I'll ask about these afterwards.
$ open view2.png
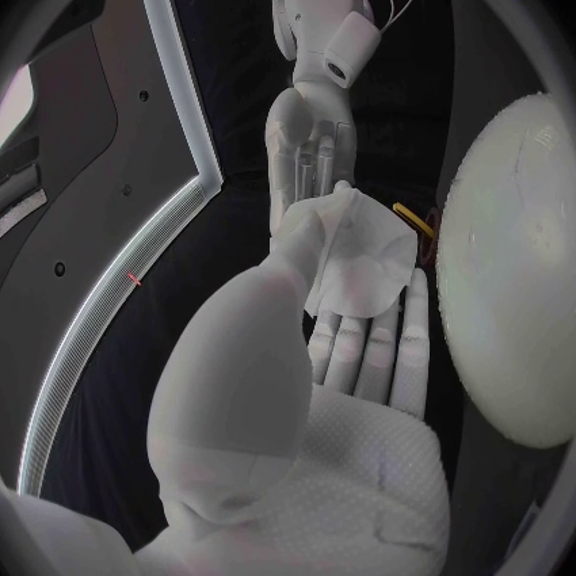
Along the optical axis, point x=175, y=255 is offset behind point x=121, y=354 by 12.3 inches.
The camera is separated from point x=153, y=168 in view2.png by 35.4 inches.
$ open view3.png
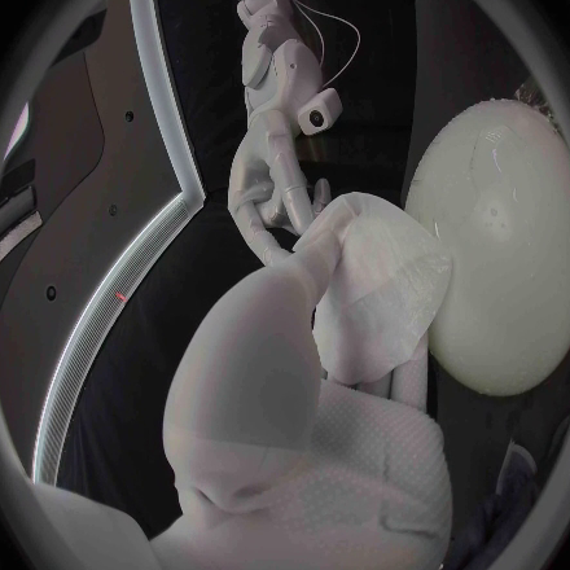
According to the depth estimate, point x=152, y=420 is 20.6 inches from the camera.
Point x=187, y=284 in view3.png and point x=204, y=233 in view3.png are 14.0 inches apart.
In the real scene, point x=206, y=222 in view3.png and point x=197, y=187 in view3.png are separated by 12.2 inches, point to point.
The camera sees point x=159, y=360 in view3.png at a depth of 26.2 inches.
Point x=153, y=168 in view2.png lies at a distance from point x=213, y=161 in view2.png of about 17.9 inches.
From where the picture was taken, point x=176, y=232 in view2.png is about 45.6 inches away.
